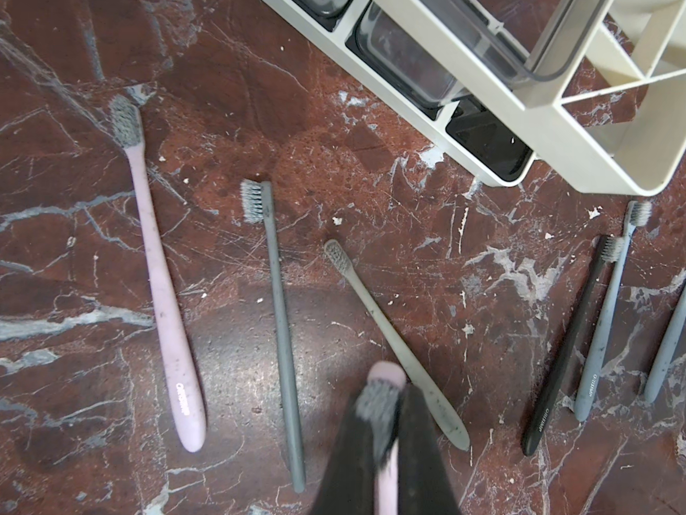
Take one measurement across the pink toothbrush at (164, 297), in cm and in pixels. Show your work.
True span ~ 18.5 cm
Opposite edges: (123, 97), (196, 451)
Span in pixels = sqrt((196 - 123)**2 + (451 - 97)**2) = 361 px
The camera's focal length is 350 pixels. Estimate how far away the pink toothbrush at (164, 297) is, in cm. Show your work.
Distance = focal length * true span / span in pixels = 350 * 18.5 / 361 = 17.9 cm
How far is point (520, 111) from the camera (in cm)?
14.8
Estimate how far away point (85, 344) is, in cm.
18.6
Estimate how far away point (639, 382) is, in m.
0.336
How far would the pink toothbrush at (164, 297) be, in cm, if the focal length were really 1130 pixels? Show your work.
Distance = focal length * true span / span in pixels = 1130 * 18.5 / 361 = 57.9 cm
